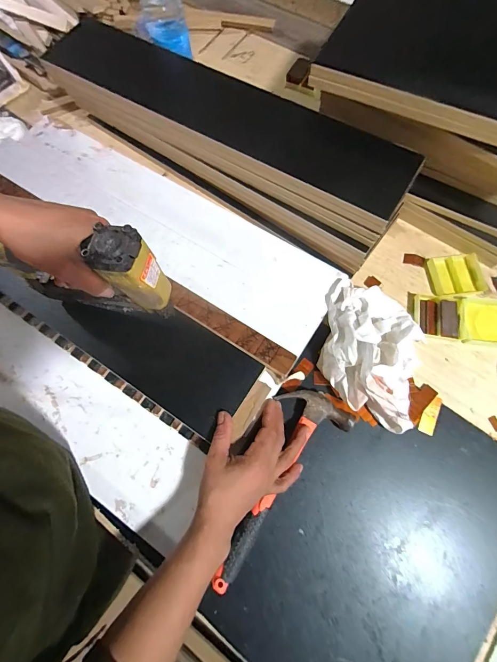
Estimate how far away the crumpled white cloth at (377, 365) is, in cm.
41.0
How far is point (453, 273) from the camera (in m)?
0.465
